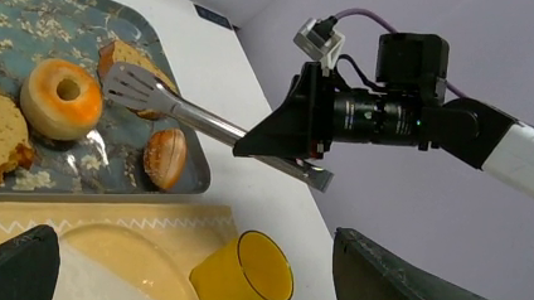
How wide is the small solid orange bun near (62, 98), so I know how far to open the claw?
3.0 inches
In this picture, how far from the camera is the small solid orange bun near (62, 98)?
20.6 inches
